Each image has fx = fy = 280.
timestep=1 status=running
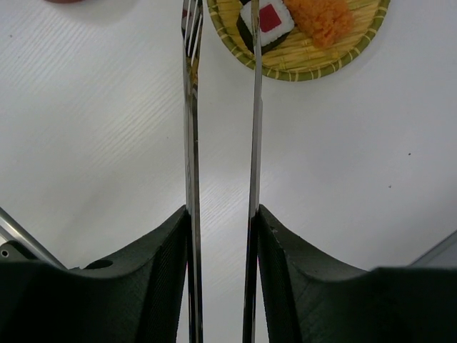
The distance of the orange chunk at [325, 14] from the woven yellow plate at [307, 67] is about 0.050 metres.
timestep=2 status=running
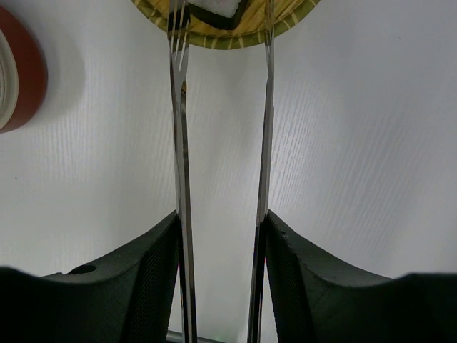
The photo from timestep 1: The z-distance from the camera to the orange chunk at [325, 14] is 0.248 metres.
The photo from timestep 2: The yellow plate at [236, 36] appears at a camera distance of 0.213 metres.
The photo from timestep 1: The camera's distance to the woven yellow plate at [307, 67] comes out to 0.282 metres.
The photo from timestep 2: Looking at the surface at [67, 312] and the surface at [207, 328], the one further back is the surface at [207, 328].
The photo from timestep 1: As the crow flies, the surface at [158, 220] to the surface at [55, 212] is 0.122 metres.
